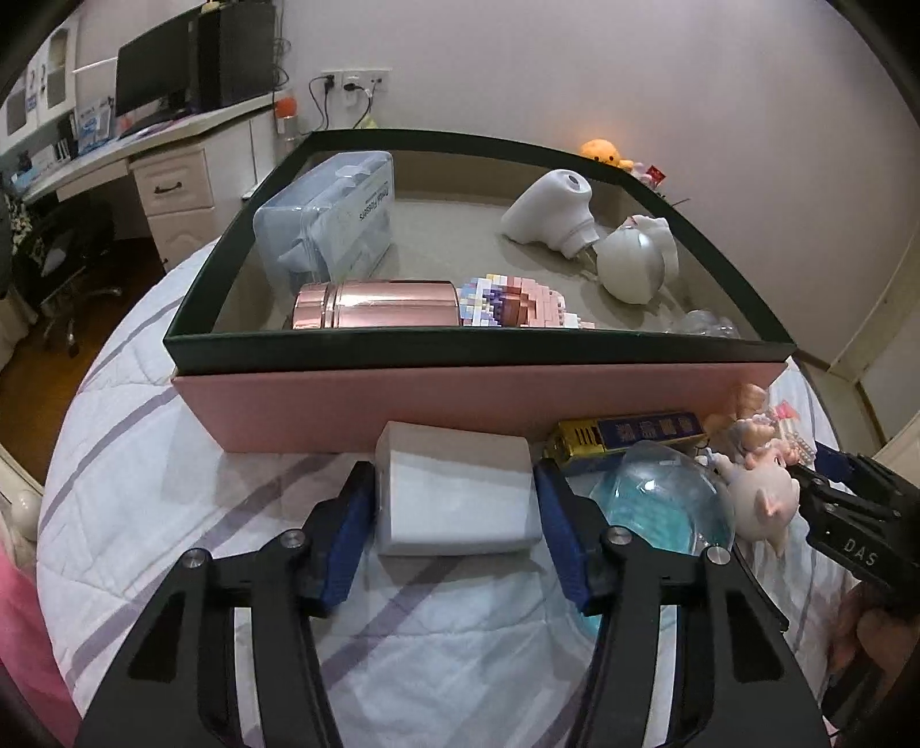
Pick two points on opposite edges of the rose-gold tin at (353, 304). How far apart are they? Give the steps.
Physical span ≈ 5.2 cm
Edge pixels: (294, 306), (458, 302)
Span in the image = √((458 − 294)² + (306 − 302)²) = 164 px
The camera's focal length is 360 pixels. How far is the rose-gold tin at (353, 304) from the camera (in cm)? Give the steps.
Distance from the camera = focal length × physical span / span in the image = 360 × 5.2 / 164 = 11.4 cm
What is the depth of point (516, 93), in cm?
88.9
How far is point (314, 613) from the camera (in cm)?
6.2
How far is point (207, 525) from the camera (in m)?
0.09
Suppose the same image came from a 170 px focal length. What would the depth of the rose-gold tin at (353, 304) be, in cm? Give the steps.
Distance from the camera = focal length × physical span / span in the image = 170 × 5.2 / 164 = 5.4 cm
